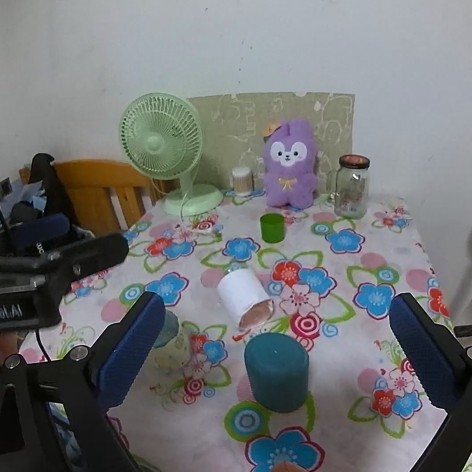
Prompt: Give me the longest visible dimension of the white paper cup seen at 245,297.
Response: 3.7 in.

